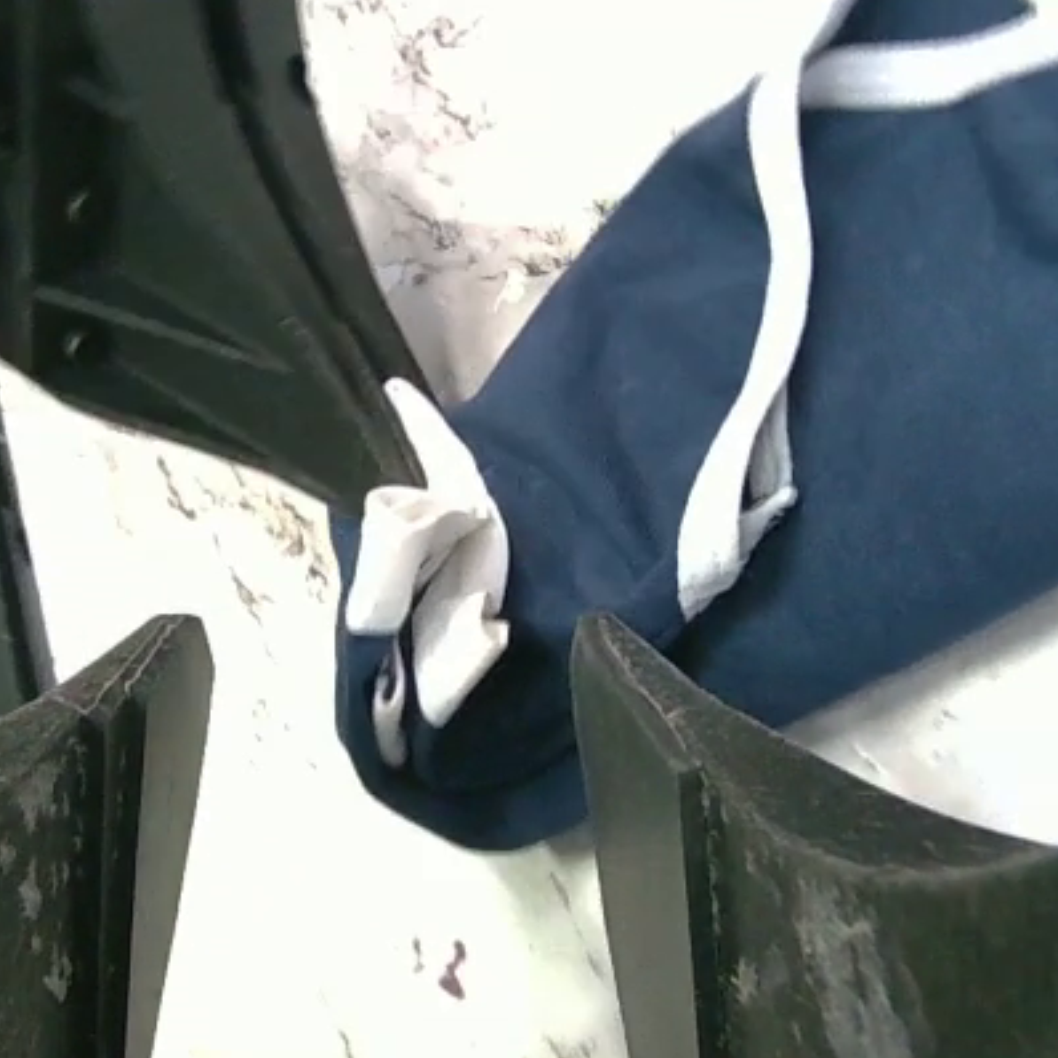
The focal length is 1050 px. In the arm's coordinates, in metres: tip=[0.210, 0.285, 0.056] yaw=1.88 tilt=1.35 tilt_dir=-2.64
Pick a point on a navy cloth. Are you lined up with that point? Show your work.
Navy cloth: pixel (1035, 378)
Where the gripper would land if lowered vertically: (445, 657)
Error right in the image ≈ 0.083 m
Error up in the image ≈ 0.025 m
Image right, in the arm's axes = (cos(yaw), sin(yaw)) = (cos(1.88), sin(1.88)) = (-0.304, 0.953)
Image up, in the arm's axes = (-sin(yaw), cos(yaw)) = (-0.953, -0.304)
Move = error right × image right + error up × image up = 0.083 × (-0.304, 0.953) + 0.025 × (-0.953, -0.304) = (-0.049, 0.071) m
Target = tip + move = (0.210, 0.285) + (-0.049, 0.071) = (0.161, 0.356) m
Distance to move = √((-0.049)² + 0.071²) = 0.086 m
Lined up (within 0.02 m)? 0.086 ≥ 0.02, so no
